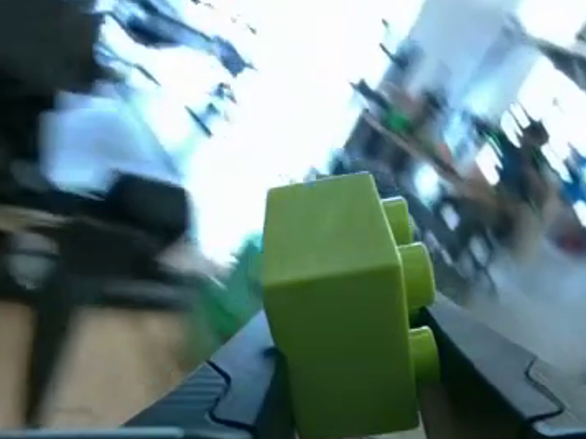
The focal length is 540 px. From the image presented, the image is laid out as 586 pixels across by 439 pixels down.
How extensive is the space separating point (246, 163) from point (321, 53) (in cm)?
105.2

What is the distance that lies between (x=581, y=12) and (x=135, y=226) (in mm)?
4383

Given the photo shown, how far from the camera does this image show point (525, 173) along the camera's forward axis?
12.402 feet

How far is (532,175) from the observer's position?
148.06 inches

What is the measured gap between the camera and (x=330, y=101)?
13.895ft

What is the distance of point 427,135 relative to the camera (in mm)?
4055

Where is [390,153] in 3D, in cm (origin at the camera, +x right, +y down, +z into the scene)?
(76.1, -50.9, 415.1)

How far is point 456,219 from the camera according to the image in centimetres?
392.8

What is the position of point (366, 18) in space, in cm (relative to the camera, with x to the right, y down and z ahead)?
(56.2, -153.0, 410.3)

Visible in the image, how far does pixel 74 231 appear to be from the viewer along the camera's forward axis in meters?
0.199

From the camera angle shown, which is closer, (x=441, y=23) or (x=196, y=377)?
(x=196, y=377)

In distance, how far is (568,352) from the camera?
357.4 cm

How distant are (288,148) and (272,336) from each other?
4320 mm

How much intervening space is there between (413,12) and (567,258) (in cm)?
213.4

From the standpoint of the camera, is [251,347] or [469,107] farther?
[469,107]

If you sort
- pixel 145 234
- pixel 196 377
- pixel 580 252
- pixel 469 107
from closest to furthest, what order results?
1. pixel 196 377
2. pixel 145 234
3. pixel 580 252
4. pixel 469 107

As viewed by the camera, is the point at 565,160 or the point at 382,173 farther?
the point at 382,173

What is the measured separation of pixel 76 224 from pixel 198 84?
418.7 centimetres

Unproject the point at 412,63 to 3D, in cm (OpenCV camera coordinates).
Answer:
(92.3, -120.5, 413.1)

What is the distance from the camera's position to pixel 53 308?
7.80 inches

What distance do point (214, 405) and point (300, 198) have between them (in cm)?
5.0

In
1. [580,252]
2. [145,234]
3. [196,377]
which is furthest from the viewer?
[580,252]

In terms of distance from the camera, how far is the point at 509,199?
380.7cm
